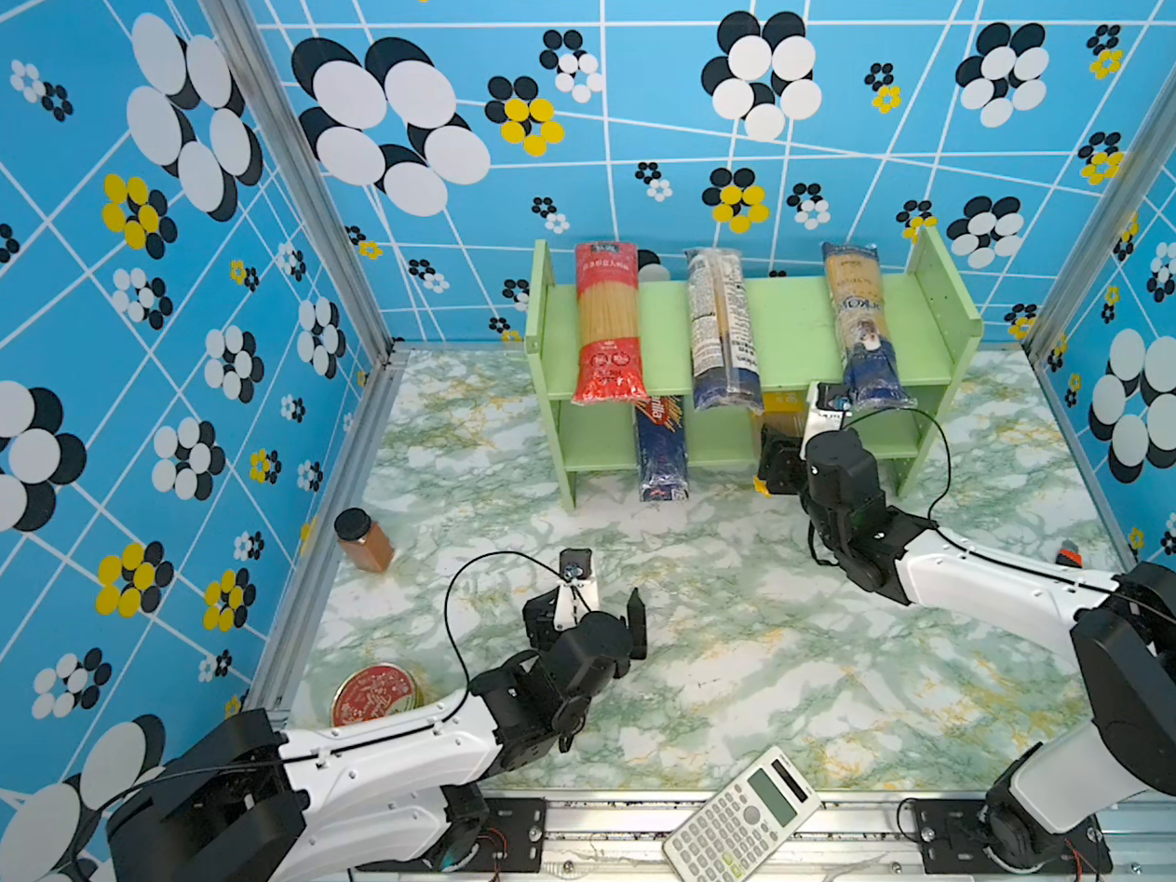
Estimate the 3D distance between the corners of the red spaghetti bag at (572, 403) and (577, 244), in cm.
26.2
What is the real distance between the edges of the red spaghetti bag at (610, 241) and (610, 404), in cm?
26.5
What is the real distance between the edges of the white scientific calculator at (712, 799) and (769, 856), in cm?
7.9
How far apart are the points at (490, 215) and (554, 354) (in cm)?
35.8
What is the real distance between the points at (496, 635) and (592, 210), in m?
0.64
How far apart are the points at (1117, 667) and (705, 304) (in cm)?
55.6
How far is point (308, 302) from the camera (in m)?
1.04
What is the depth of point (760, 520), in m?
1.01
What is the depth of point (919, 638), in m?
0.89
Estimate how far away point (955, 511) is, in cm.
101.6
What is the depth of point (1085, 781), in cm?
55.6
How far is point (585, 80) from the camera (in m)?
0.91
